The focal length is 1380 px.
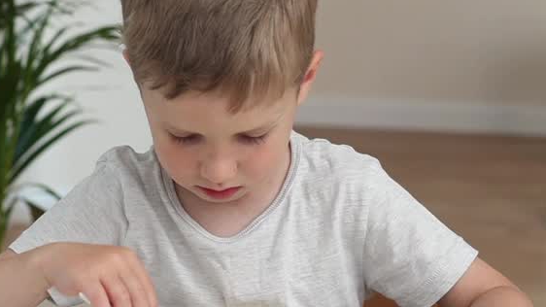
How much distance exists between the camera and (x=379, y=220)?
4.93 ft

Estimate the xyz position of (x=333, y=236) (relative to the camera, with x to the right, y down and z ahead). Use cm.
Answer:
(7, 9, 152)

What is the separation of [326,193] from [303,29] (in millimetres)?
252

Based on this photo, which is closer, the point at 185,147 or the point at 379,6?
the point at 185,147

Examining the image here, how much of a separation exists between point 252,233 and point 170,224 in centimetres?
9

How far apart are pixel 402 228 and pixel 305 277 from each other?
0.40 ft

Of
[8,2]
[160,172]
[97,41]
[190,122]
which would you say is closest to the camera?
[190,122]

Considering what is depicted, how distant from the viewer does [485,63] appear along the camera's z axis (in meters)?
5.71

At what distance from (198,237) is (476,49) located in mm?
4340

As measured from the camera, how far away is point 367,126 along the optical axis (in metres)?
5.87

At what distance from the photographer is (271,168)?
1368 millimetres

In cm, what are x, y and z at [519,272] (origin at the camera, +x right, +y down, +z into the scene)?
(70, 34, 398)

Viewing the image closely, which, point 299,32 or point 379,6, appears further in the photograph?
point 379,6

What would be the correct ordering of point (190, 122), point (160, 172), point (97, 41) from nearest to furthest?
point (190, 122), point (160, 172), point (97, 41)

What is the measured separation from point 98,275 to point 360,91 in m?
4.70

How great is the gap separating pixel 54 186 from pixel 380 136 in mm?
1869

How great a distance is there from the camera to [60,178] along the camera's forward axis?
13.6 ft

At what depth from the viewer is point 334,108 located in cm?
588

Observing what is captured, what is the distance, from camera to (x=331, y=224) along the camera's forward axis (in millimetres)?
1515

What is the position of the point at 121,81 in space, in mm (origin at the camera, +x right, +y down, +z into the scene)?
(-428, -205, 3889)

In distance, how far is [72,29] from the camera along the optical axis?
3.79 m

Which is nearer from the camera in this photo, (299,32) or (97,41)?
(299,32)

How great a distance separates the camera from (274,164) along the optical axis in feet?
4.48
